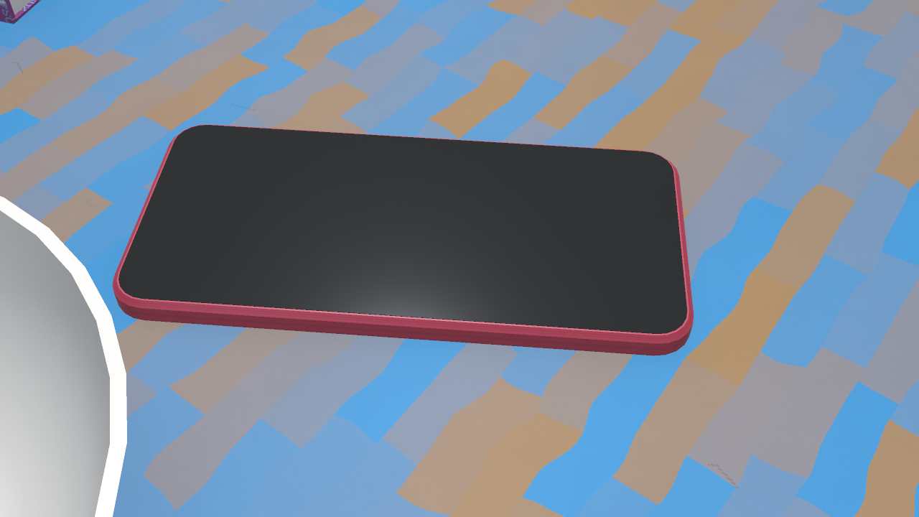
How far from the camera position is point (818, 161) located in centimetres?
31.5

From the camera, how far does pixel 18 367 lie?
22.6 centimetres

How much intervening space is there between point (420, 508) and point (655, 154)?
13.4 centimetres

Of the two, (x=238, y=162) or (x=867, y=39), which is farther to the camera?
(x=867, y=39)

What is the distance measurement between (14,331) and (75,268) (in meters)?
0.033

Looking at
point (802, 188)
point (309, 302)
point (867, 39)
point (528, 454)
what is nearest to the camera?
point (528, 454)

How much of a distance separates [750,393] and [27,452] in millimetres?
172

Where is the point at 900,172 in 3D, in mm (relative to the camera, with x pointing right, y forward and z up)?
(137, 312, 27)

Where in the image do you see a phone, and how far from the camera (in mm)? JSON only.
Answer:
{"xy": [413, 240], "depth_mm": 278}

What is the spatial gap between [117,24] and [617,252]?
0.204 meters

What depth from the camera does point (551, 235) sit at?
0.280 metres

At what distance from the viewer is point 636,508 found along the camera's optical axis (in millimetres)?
232

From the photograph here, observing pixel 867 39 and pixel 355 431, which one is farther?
pixel 867 39

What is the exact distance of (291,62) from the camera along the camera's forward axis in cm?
34.7

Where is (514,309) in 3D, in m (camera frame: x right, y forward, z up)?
(0.014, 0.262, -0.013)

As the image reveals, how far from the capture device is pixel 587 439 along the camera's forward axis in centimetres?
24.5

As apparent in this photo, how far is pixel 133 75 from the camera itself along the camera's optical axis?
13.42 inches

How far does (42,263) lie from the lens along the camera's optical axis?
214mm
